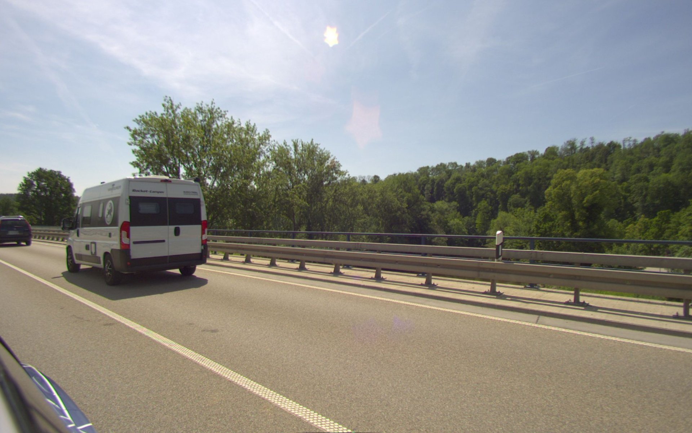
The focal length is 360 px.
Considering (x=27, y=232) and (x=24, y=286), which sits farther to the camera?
(x=27, y=232)

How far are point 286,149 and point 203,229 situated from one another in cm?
6461

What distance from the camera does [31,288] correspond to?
26.5 feet

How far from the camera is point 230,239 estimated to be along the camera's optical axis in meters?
8.22

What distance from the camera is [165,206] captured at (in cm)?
716

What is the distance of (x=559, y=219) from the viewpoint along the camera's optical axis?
78861mm

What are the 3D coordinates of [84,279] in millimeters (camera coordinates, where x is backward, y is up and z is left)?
(-9513, -1642, 6768)

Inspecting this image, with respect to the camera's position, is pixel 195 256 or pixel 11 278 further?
pixel 11 278

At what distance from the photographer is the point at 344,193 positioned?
78.9m

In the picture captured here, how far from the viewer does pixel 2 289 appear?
316 inches

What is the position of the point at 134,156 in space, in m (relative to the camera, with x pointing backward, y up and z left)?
(-46.93, 7.52, 26.95)

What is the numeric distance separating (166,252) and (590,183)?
295 feet

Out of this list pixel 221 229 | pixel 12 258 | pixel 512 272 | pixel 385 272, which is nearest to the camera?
pixel 512 272

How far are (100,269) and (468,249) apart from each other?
863 centimetres

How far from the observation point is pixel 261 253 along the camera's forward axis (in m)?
10.9

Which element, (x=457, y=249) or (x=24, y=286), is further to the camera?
(x=24, y=286)

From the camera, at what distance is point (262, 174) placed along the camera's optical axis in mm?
46508

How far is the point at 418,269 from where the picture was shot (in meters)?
7.36

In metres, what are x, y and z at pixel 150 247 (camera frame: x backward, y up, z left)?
(-6.94, -0.61, 3.68)

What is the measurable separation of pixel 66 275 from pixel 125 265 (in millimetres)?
4269

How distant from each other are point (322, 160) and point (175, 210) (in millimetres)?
69731

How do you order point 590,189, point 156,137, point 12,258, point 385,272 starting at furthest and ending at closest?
point 590,189, point 156,137, point 12,258, point 385,272

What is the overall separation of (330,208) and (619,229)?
64010 mm
